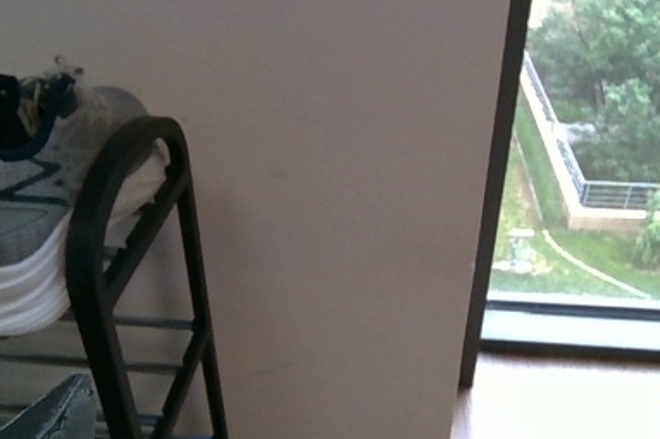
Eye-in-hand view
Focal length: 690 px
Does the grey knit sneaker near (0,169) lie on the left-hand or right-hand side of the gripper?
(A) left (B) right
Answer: A
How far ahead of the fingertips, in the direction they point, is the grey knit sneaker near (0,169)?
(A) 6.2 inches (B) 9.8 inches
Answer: B
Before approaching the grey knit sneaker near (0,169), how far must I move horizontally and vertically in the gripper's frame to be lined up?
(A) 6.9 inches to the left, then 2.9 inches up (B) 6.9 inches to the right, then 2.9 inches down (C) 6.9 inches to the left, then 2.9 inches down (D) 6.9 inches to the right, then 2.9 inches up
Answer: C
